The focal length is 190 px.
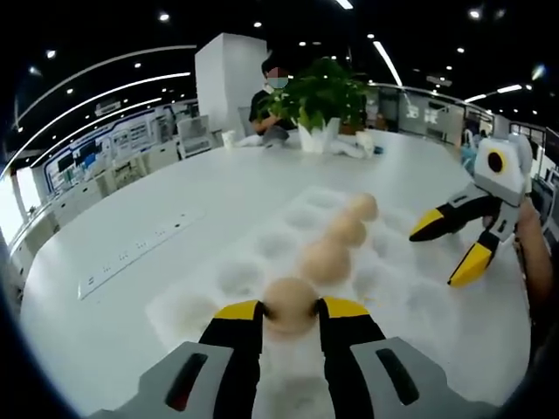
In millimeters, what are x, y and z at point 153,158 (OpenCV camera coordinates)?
(-1708, -707, 1860)

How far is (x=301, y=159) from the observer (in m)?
0.540

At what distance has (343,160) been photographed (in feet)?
1.691

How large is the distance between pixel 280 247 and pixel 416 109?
21.323ft

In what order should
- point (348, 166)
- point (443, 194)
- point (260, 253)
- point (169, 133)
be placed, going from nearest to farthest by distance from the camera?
point (260, 253) < point (443, 194) < point (348, 166) < point (169, 133)

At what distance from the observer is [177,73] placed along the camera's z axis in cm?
317.2

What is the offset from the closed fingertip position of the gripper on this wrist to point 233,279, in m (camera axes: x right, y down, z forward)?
(-0.042, 0.005, 0.020)

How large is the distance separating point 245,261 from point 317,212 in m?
0.108

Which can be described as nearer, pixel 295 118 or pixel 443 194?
pixel 443 194

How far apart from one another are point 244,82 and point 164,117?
359.5cm

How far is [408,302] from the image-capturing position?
109mm

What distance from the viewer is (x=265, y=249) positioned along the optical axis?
17.5cm

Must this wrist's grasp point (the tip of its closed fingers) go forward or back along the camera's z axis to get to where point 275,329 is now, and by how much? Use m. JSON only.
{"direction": "back", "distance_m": 0.020}

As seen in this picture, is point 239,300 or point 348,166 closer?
point 239,300

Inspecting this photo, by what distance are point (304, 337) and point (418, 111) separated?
21.500ft

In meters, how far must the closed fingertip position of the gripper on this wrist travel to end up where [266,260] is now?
0.042

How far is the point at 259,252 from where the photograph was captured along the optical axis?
0.172 meters

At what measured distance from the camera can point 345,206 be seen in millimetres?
228

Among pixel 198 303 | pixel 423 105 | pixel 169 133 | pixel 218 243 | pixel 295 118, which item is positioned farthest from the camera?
pixel 423 105

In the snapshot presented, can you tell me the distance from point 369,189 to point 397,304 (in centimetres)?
27.0

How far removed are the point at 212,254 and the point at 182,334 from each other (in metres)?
0.127

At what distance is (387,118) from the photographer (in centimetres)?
475.2

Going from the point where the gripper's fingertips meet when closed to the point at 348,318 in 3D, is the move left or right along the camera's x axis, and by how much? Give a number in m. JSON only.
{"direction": "right", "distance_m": 0.033}

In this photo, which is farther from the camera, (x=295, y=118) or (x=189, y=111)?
(x=189, y=111)

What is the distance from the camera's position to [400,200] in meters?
0.298

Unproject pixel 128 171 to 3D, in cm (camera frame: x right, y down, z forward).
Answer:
(-437.3, -116.6, 367.1)

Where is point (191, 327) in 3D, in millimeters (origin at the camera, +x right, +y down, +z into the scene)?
(-69, 83, 103)
